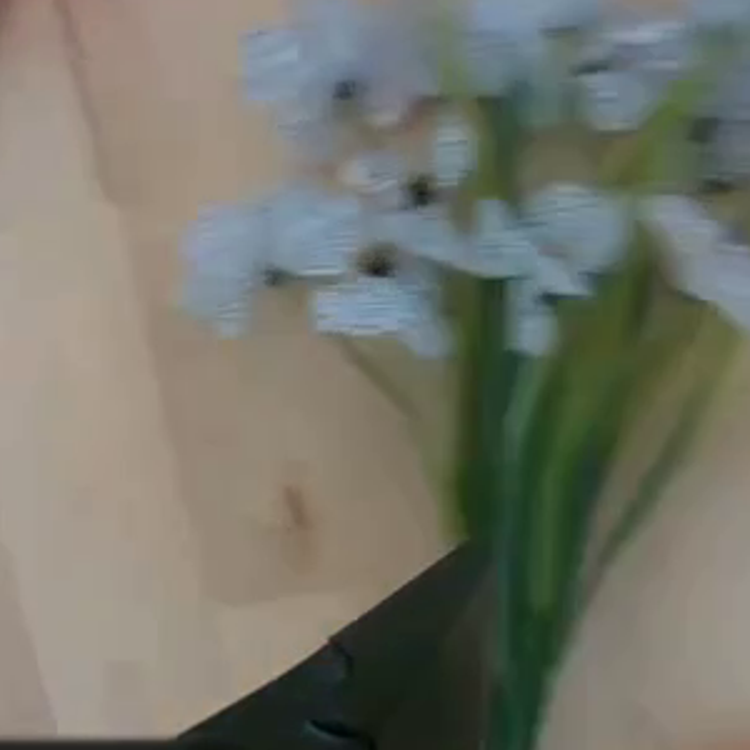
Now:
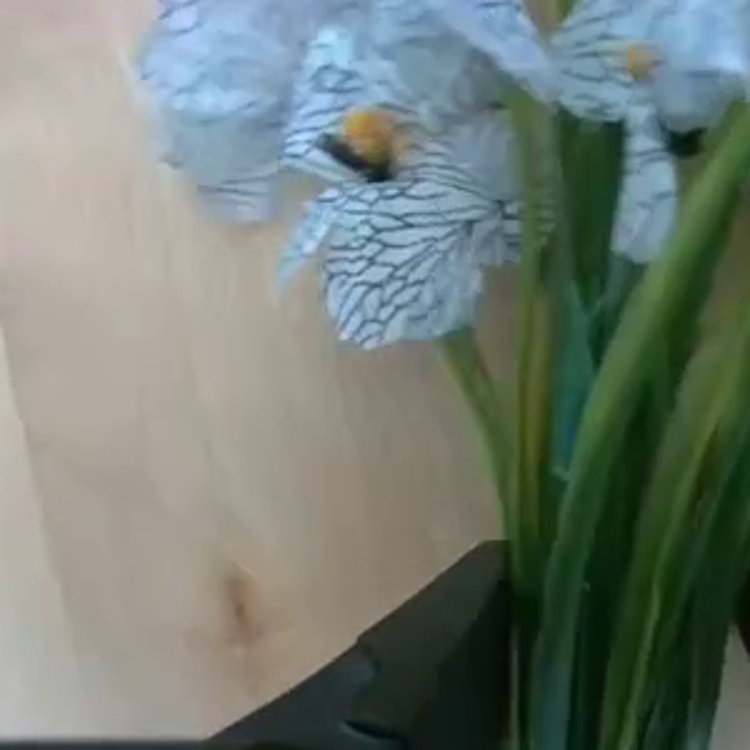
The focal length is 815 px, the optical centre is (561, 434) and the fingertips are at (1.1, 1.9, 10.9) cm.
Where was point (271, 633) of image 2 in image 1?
[317, 525]
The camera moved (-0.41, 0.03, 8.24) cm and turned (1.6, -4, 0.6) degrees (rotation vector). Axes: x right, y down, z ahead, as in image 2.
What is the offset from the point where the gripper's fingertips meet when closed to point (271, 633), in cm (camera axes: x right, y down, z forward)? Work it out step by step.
In image 1: (317, 525)
Lens distortion: small
With the camera's turn undone = (317, 525) rotated by (-1.6, 4, -0.6) degrees = (378, 548)
Shift in x = 378 − 271 = 107 px
Pixels from centre = 378 − 561 = -183 px
Depth = (focal length × move right − pixels from centre × move ahead) / shift = (815 × (-0.41) − (-183) × 8.24) / 107 = (-334.15 − (-1507.92)) / 107 = 1173.77 / 107 = 11.0 cm
Right of the camera = (x − centre x) × depth / focal length = (271 − 561) × 11.0 / 815 = -3.9 cm
Down from the camera = (y − centre y) × depth / focal length = (633 − 434) × 11.0 / 815 = 2.7 cm
From the fingertips = (right, down, depth) − fingertips = (-3.9, 2.7, 11.0) − (1.1, 1.9, 10.9) = (-5.0, 0.8, 0.1) cm
Between the fingers? maybe
